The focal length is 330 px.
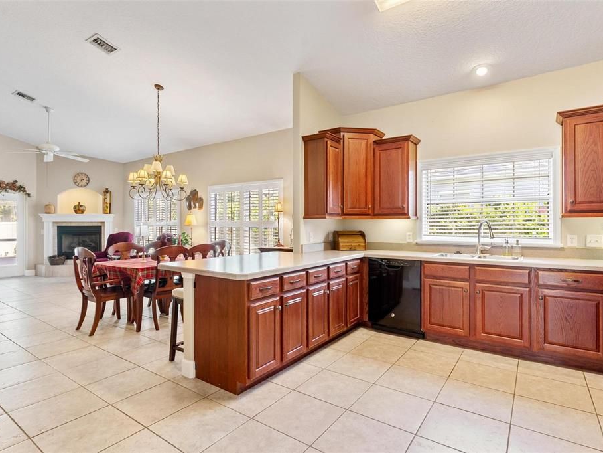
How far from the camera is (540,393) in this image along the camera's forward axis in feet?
8.03

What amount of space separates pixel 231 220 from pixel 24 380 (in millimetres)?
4555

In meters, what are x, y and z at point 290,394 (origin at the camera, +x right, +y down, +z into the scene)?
(-0.08, 1.21, 2.42)

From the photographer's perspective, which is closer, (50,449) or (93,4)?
(50,449)

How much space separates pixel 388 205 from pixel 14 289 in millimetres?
6955

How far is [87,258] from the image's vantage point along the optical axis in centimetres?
362

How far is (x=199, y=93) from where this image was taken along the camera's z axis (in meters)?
4.79

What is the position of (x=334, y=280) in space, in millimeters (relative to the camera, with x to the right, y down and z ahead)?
(325, 542, 3356)

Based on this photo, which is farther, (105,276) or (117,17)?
(105,276)

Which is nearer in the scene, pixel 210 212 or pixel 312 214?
pixel 312 214

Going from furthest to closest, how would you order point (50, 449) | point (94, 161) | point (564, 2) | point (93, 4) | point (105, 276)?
point (94, 161)
point (105, 276)
point (93, 4)
point (564, 2)
point (50, 449)

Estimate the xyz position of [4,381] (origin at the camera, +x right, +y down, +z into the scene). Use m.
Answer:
(-2.32, 1.21, 2.59)

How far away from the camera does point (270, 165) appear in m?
6.28

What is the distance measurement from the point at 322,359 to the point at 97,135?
6851 mm

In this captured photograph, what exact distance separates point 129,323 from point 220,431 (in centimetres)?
275

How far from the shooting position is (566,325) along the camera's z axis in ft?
9.36

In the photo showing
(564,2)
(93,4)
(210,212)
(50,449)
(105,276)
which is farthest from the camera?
(210,212)

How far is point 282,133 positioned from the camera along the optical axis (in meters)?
6.12

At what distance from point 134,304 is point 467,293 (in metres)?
3.68

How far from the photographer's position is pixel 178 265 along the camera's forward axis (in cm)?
271

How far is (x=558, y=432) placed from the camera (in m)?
1.98

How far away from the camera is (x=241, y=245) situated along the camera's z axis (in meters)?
6.72

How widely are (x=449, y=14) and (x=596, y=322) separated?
284 cm
